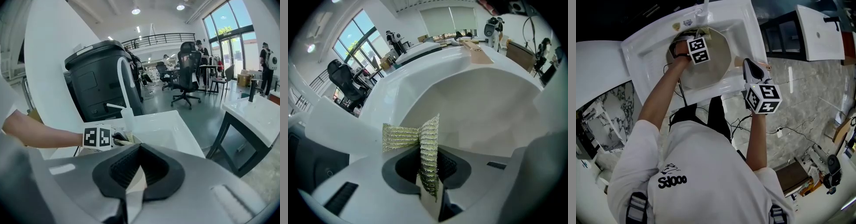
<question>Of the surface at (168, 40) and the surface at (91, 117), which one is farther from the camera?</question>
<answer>surface at (168, 40)</answer>
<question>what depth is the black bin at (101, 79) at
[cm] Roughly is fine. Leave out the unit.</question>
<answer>49</answer>
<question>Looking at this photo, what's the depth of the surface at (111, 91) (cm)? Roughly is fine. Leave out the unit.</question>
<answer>54</answer>
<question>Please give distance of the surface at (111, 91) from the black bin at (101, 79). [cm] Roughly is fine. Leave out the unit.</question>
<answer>12</answer>
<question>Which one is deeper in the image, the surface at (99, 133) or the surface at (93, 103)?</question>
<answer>surface at (93, 103)</answer>
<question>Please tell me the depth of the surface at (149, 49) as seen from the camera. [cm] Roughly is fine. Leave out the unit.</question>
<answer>430</answer>
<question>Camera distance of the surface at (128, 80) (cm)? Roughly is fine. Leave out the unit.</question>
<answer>55</answer>
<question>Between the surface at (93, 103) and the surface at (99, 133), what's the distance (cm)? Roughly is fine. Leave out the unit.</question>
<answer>47</answer>
